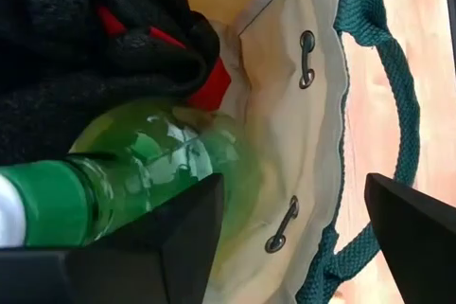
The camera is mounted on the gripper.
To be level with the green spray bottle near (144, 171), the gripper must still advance 0.3 inches.
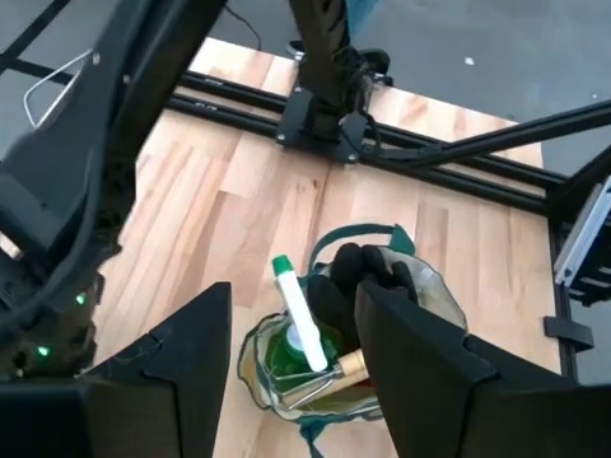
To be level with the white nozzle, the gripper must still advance 7.1 inches.
